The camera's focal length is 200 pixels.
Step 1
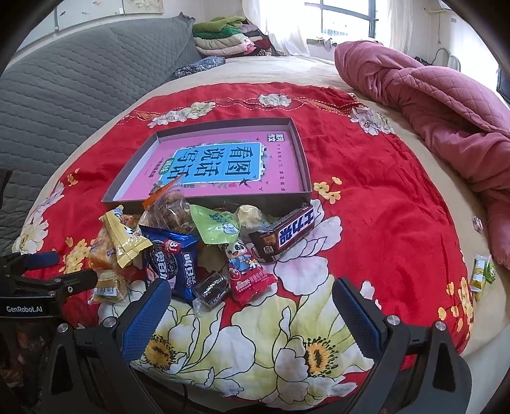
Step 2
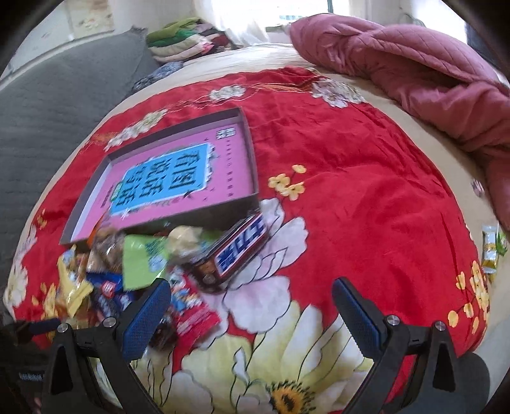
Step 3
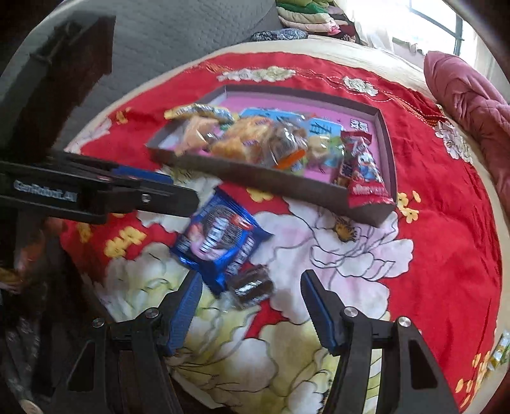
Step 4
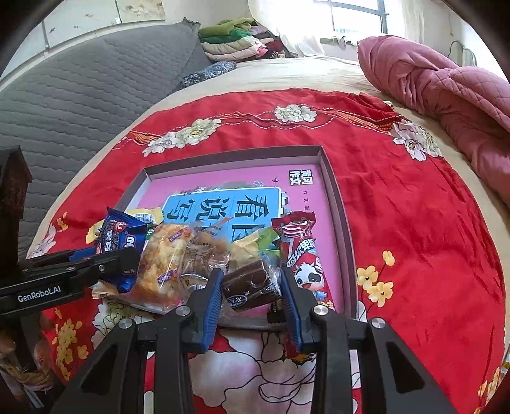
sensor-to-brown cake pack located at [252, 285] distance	0.107 meters
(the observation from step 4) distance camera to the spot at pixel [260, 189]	0.252 meters
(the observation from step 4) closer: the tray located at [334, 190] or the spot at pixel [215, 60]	The tray located at [334, 190]
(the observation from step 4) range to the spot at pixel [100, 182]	0.364 meters
